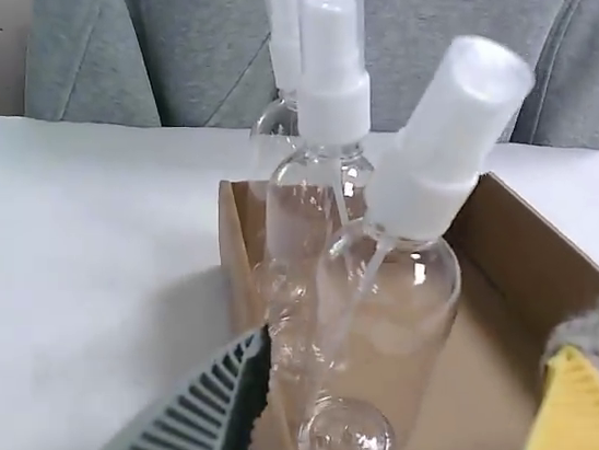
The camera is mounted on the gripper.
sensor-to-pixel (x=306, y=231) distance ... 18.2 centimetres.
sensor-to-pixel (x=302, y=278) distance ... 19.4 centimetres.
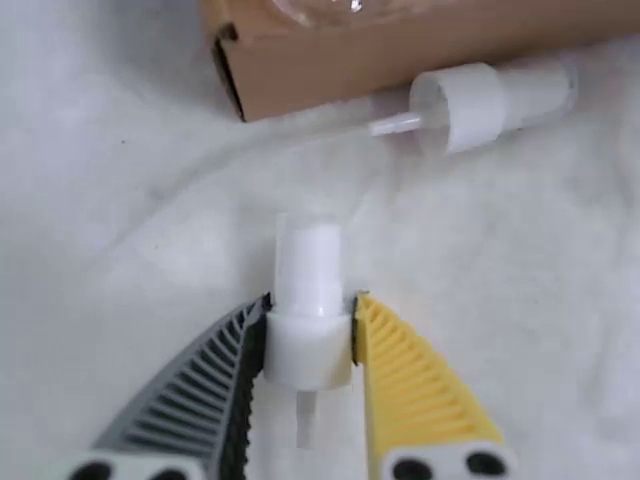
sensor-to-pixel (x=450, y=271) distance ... 13.8 centimetres.
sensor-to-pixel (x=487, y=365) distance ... 13.7 centimetres.
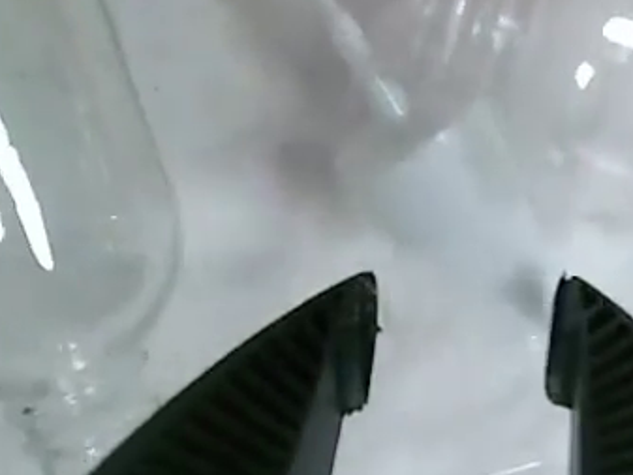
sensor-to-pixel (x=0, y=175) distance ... 14.6 centimetres.
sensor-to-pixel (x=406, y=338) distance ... 14.7 centimetres.
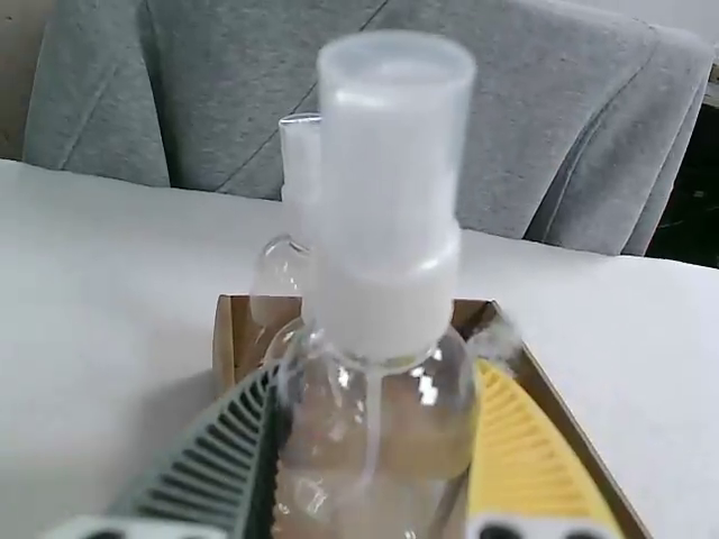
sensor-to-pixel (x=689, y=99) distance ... 39.7 centimetres.
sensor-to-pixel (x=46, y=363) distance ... 27.4 centimetres.
